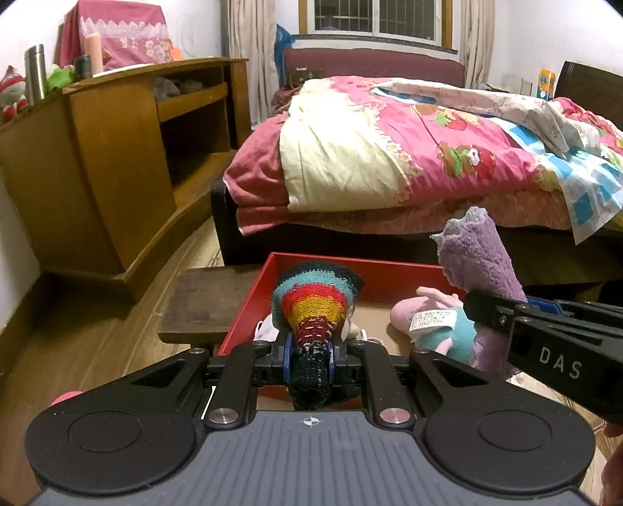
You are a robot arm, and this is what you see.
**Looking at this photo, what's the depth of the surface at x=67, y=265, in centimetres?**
65.6 centimeters

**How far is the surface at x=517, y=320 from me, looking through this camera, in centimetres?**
9.1 centimeters

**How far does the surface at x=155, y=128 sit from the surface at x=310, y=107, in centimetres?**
46.4 centimeters

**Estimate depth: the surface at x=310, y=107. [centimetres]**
61.8 centimeters

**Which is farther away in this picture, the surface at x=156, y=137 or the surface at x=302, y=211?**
The surface at x=156, y=137

